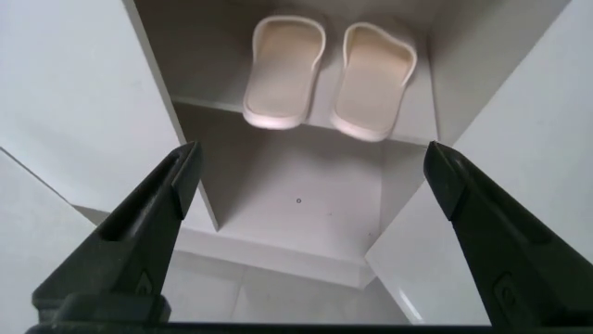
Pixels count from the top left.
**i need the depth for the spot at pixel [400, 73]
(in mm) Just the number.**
360

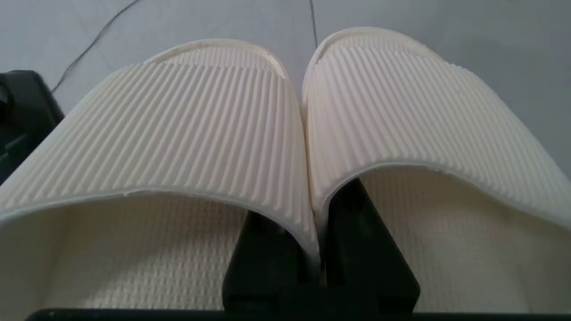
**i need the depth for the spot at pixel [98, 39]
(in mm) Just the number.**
973

